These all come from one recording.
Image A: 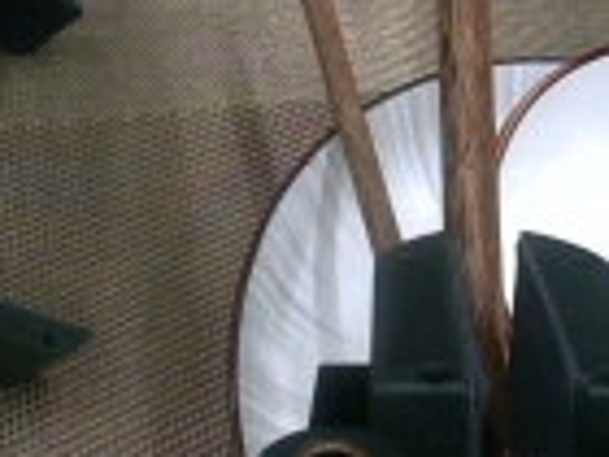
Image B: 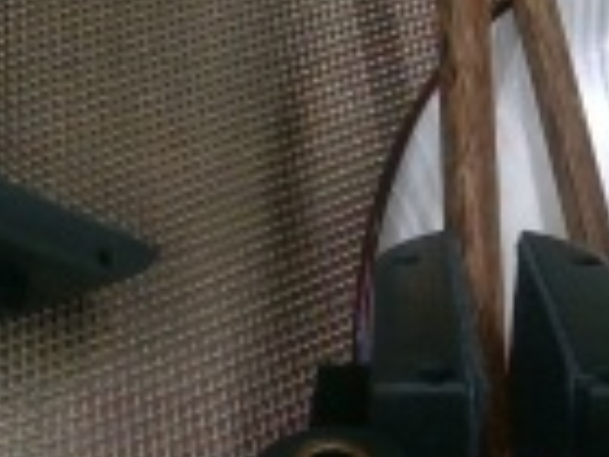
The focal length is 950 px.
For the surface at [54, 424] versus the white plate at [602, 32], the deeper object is the white plate at [602, 32].
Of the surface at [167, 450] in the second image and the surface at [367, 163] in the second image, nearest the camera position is the surface at [167, 450] in the second image.
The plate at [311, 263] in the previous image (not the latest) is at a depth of 8in.
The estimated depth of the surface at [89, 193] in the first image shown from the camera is 9in.
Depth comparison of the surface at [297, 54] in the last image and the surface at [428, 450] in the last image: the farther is the surface at [297, 54] in the last image.
